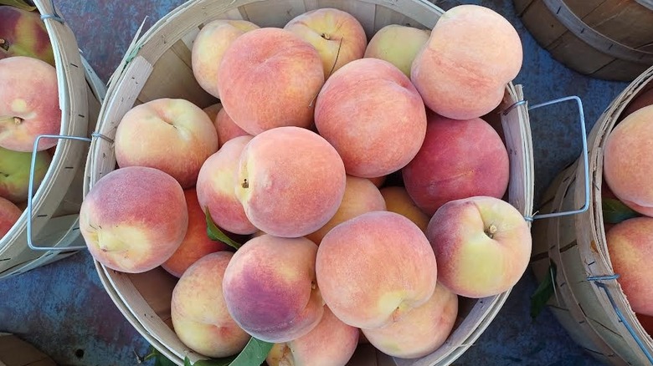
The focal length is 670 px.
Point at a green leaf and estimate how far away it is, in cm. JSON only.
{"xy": [543, 292], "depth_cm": 61.7}
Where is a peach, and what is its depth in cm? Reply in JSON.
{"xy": [375, 269], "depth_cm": 42.5}
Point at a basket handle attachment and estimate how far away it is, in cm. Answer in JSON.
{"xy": [583, 154], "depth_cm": 50.1}
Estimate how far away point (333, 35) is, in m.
0.561
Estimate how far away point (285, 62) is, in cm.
49.2
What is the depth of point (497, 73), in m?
0.474
